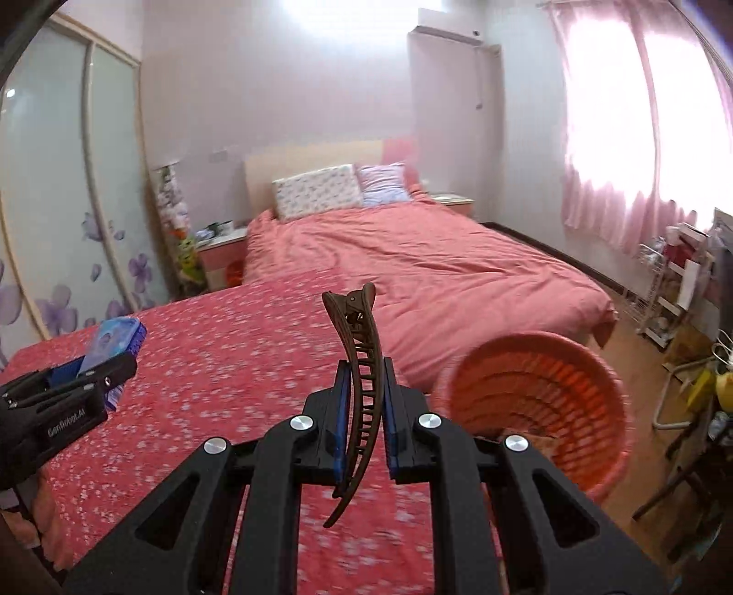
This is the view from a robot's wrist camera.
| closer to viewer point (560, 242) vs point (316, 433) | point (316, 433) |
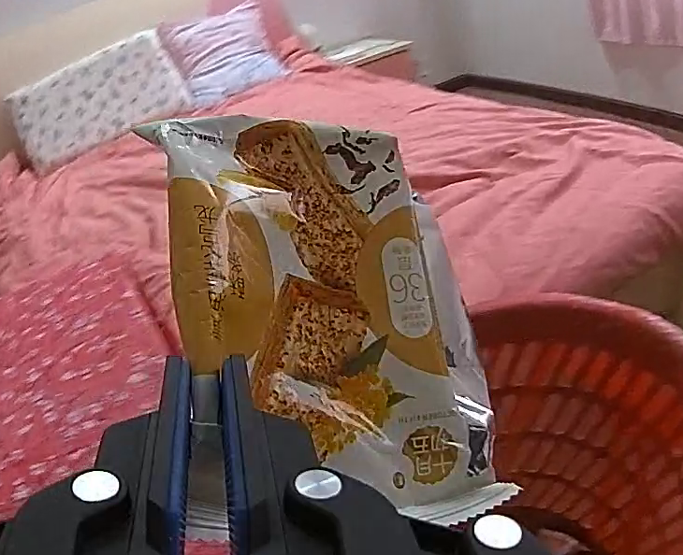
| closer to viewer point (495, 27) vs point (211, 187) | point (211, 187) |
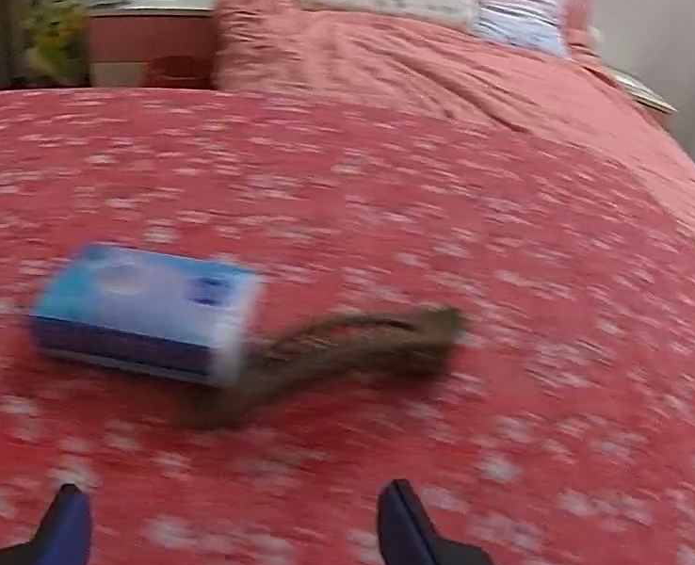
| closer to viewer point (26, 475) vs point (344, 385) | point (26, 475) |
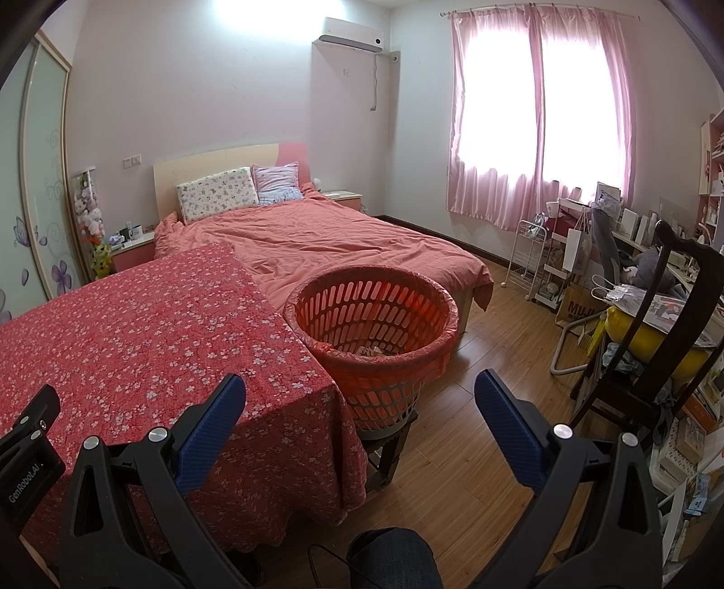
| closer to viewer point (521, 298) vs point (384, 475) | point (384, 475) |
